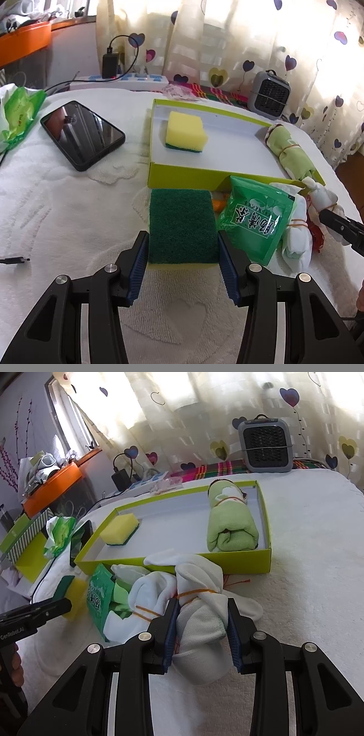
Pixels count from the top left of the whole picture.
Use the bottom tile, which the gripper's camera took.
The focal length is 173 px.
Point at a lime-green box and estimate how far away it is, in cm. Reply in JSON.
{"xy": [266, 528], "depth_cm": 16.2}
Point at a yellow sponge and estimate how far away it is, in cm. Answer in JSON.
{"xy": [120, 528], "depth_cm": 24.9}
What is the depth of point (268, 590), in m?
0.15
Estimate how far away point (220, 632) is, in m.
0.09
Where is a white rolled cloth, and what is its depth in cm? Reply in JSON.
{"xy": [201, 618], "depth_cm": 9.4}
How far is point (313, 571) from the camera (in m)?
0.14
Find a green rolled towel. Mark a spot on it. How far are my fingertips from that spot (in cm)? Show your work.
Where the fingertips would meet: at (201, 607), depth ≈ 12.9 cm
Green rolled towel: at (230, 523), depth ≈ 15.8 cm
Ahead = object depth - fingertip depth = 15.8 - 12.9 = 2.9 cm
Right of the fingertips ≈ 2.8 cm
Down from the fingertips ≈ -7.1 cm
Distance = √(ahead² + right² + down²) = √(2.9² + 2.8² + (-7.1)²) = 8.2 cm
